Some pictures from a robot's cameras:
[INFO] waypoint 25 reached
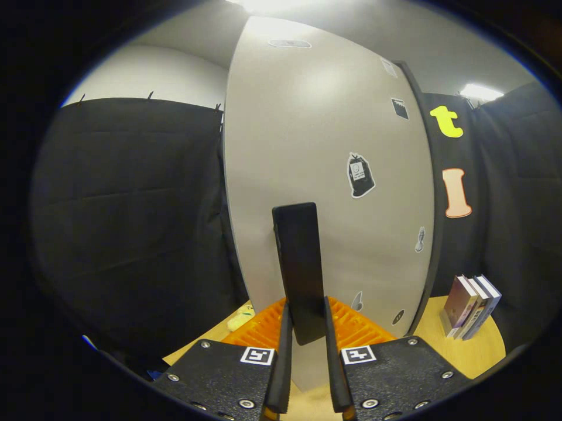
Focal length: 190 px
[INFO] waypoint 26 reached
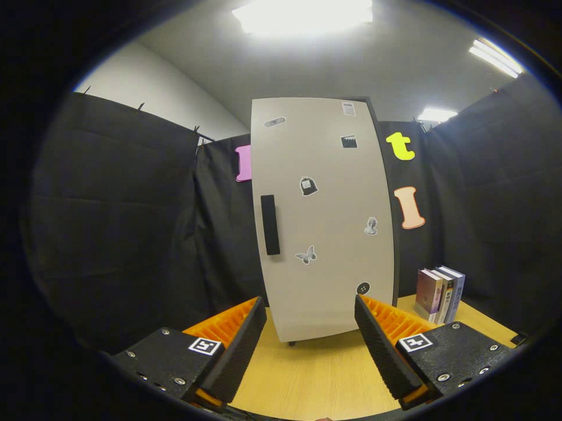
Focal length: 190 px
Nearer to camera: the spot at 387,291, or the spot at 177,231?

spot at 387,291

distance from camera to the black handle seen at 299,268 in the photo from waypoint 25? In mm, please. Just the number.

138

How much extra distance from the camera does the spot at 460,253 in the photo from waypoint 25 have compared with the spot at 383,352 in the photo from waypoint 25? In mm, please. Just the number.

612

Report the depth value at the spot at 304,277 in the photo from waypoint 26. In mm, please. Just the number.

369

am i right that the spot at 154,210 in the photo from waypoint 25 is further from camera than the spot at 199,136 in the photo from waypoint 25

No.

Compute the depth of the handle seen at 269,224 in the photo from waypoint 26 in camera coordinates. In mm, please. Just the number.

364

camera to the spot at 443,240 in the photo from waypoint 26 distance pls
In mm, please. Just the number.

860

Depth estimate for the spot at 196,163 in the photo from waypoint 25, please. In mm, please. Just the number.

1169

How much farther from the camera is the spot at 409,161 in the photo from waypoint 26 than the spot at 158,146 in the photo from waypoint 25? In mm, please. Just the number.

148

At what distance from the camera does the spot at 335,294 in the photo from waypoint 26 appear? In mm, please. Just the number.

372

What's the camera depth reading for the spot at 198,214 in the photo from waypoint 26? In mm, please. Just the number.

1221

